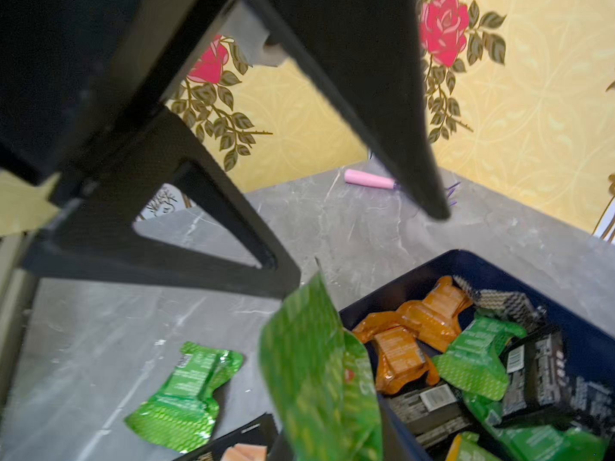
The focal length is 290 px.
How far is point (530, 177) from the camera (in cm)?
50.8
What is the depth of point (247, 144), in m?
0.59
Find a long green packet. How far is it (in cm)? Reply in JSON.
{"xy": [173, 420], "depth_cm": 22.8}
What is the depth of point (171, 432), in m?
0.22
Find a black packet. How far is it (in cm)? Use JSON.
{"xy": [538, 395], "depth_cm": 20.7}
